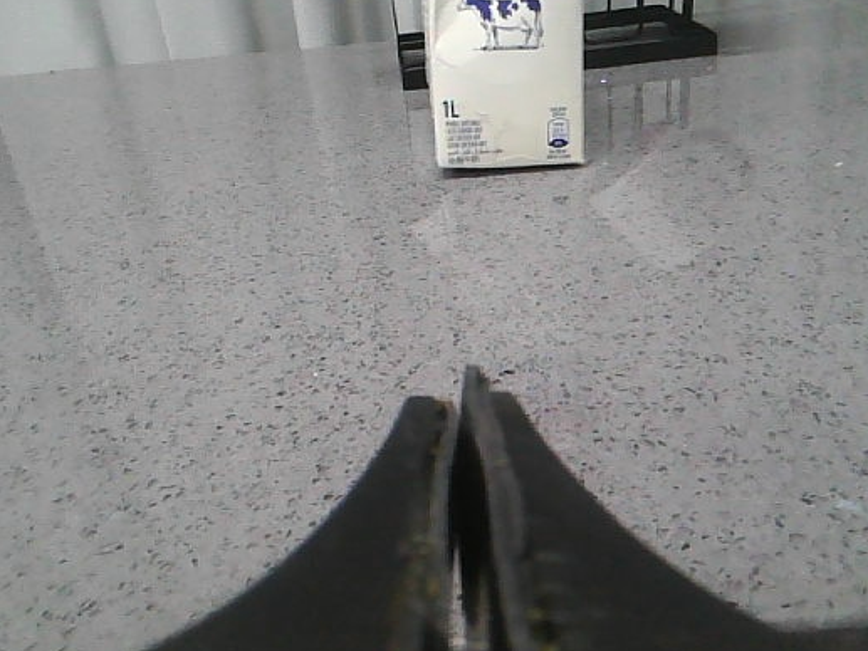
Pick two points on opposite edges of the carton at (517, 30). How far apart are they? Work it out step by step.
Real size ≈ 7.3 cm
Endpoints: (425, 32), (581, 30)
Size in pixels = √((581 − 425)² + (32 − 30)²) = 156 px
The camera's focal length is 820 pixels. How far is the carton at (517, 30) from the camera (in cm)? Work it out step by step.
Depth = focal length × real size ÷ size in pixels = 820 × 7.3 ÷ 156 = 38.4 cm
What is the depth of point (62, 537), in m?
0.215
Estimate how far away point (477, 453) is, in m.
0.099
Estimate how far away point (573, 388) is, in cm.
25.1
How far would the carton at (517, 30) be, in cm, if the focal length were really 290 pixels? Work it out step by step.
Depth = focal length × real size ÷ size in pixels = 290 × 7.3 ÷ 156 = 13.6 cm
